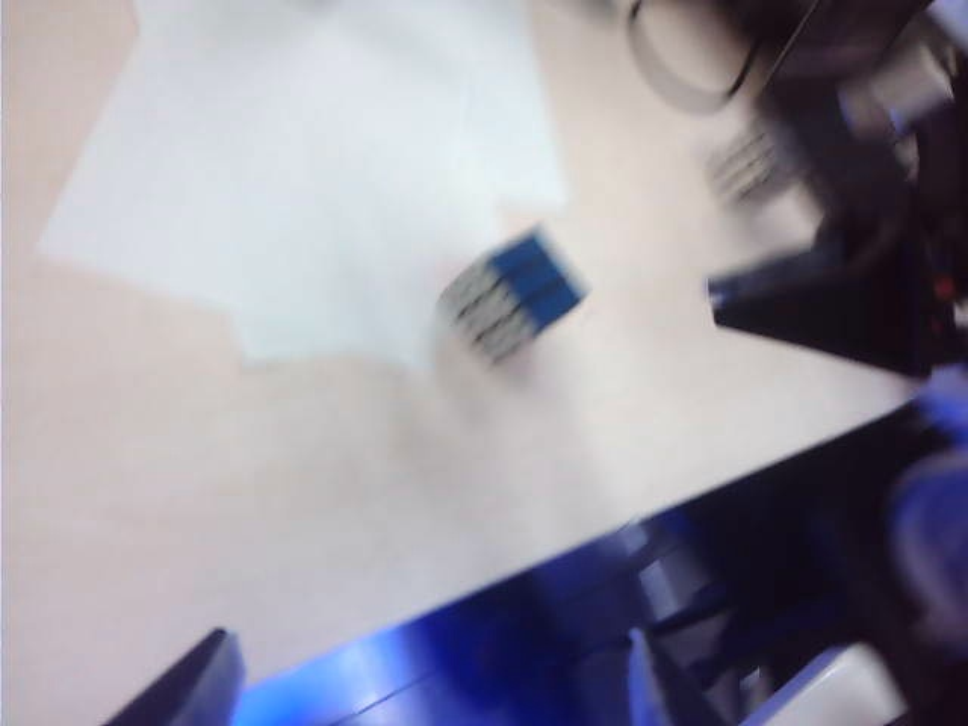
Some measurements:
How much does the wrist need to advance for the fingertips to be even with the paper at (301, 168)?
36.9 cm.

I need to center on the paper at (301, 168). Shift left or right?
Left.

